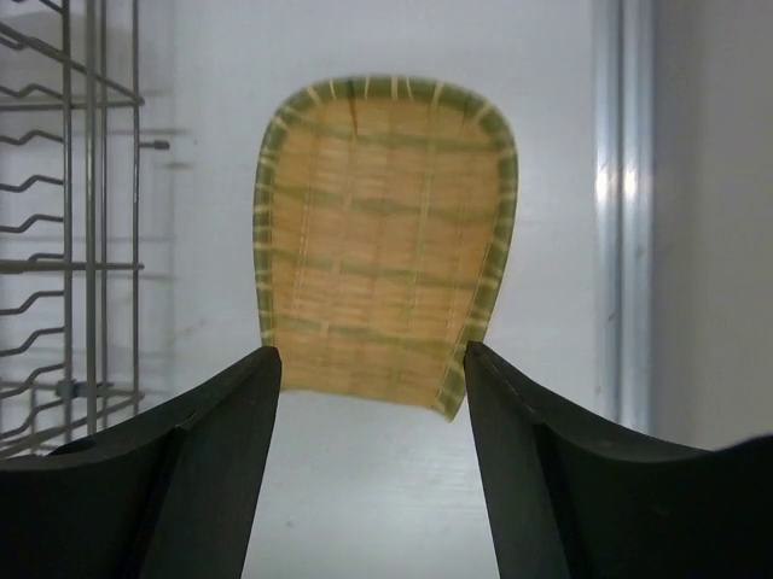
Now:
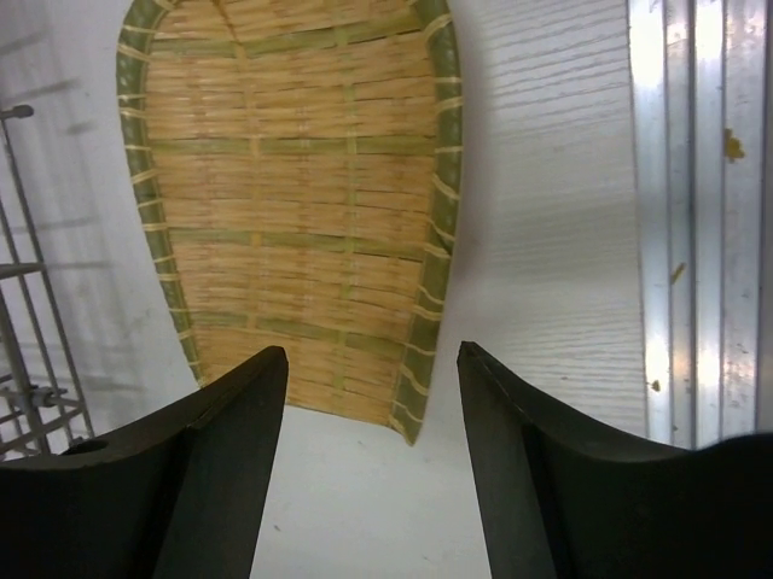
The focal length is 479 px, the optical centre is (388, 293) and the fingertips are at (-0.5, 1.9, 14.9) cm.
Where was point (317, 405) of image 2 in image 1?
[373, 394]
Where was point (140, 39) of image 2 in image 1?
[291, 117]
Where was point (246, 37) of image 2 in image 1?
[364, 132]
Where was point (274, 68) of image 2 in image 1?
[377, 154]
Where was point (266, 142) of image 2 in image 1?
[357, 201]
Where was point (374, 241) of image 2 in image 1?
[434, 275]
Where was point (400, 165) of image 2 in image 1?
[460, 229]
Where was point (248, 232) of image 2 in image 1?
[331, 261]
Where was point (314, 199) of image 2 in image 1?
[388, 244]
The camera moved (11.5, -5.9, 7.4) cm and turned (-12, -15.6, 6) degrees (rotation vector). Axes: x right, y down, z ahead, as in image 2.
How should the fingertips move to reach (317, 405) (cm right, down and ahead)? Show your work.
In image 1: (373, 394)
Lens distortion: small
Without the rotation = (373, 394) rotated by (12, 15.6, -6) degrees = (510, 287)
Parallax in x = 510 - 317 = 193 px
Pixels from centre = 510 - 388 = 122 px
Depth = (focal length * move right - pixels from centre * move ahead) / parallax = (479 * 11.5 - 122 * 7.4) / 193 = (5508.5 - 902.8) / 193 = 4605.7 / 193 = 23.9 cm
Right of the camera = (x - centre x) * depth / focal length = (317 - 388) * 23.9 / 479 = -3.5 cm
Down from the camera = (y - centre y) * depth / focal length = (405 - 293) * 23.9 / 479 = 5.6 cm
Offset = (right, down, depth) - fingertips = (-3.5, 5.6, 23.9) - (-0.5, 1.9, 14.9) = (-3.0, 3.7, 9.0) cm
Between the fingers? no
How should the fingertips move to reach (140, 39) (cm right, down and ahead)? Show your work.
In image 1: (291, 117)
Lens distortion: small
Without the rotation = (291, 117) rotated by (12, 15.6, -6) degrees = (395, 3)
Parallax in x = 395 - 140 = 255 px
Pixels from centre = 395 - 388 = 7 px
Depth = (focal length * move right - pixels from centre * move ahead) / parallax = (479 * 11.5 - 7 * 7.4) / 255 = (5508.5 - 51.8) / 255 = 5456.7 / 255 = 21.4 cm
Right of the camera ~ -11.3 cm
Down from the camera ~ -11.5 cm
Offset = (right, down, depth) - fingertips = (-11.3, -11.5, 21.4) - (-0.5, 1.9, 14.9) = (-10.8, -13.4, 6.5) cm
Between the fingers? no
